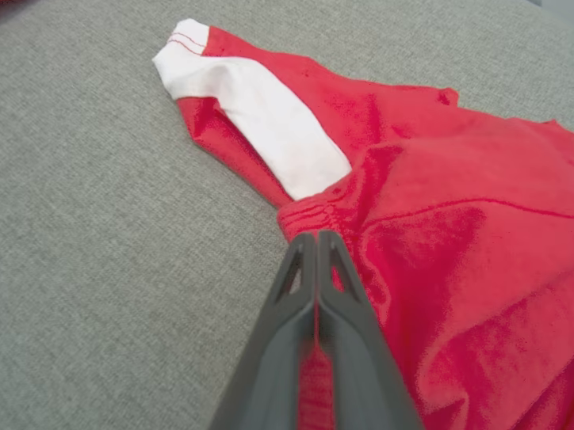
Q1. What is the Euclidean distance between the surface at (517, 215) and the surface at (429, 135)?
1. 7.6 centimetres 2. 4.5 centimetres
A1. 1. 7.6 centimetres

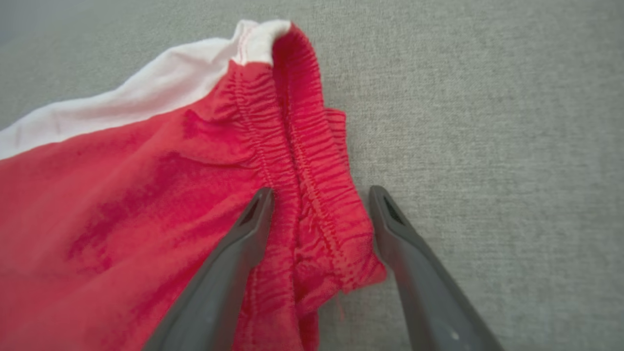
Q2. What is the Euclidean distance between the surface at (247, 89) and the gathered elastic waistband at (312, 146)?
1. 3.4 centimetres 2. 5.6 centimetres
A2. 1. 3.4 centimetres

